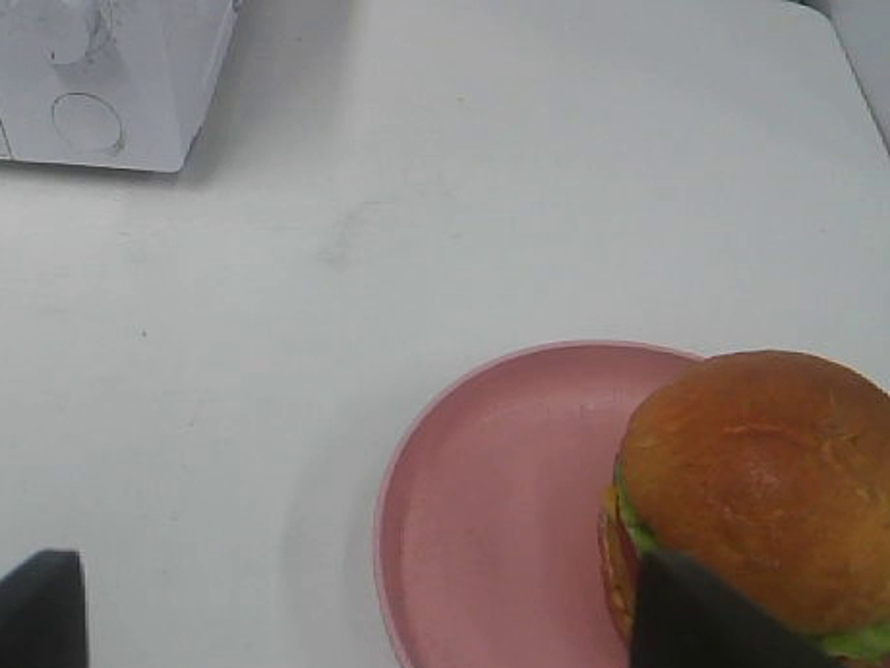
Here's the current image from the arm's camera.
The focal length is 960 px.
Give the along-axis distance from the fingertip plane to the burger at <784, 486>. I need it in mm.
Something like 162 millimeters.
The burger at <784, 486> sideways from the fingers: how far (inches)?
5.2 inches to the right or so.
